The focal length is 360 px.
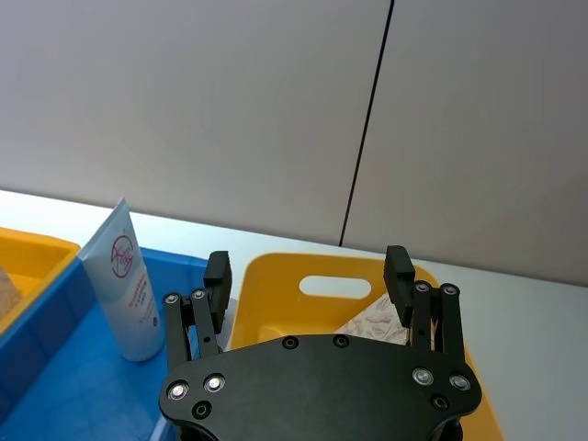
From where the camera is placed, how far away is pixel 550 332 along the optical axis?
48.5 cm

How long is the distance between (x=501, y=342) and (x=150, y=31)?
1.911 feet

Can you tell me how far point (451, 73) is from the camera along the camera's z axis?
407mm

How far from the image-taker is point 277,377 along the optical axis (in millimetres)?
108

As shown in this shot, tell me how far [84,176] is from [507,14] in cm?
60.5

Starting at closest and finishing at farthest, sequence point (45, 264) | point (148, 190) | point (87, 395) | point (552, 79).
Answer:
point (87, 395) < point (552, 79) < point (45, 264) < point (148, 190)

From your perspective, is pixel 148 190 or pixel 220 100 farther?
pixel 148 190

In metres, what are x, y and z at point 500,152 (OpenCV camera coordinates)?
(0.261, -0.085, 0.457)

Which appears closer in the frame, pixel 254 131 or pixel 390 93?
pixel 390 93

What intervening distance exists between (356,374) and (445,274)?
500 millimetres

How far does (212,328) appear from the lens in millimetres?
142

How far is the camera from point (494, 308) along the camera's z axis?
1.671 ft

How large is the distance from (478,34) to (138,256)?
417mm

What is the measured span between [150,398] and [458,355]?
1.094 ft

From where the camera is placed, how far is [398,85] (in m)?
0.423

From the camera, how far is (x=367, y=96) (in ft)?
1.426

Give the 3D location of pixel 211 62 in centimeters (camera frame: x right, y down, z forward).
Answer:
(-10.1, -18.9, 43.4)

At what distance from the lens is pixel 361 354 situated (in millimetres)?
115

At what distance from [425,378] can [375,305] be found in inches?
10.90

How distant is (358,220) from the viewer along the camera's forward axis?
0.552 m

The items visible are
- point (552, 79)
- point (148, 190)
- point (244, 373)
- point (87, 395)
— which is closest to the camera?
point (244, 373)

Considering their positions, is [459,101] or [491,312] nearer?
[459,101]

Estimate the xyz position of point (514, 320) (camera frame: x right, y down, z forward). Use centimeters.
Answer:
(30.4, 14.0, 49.6)
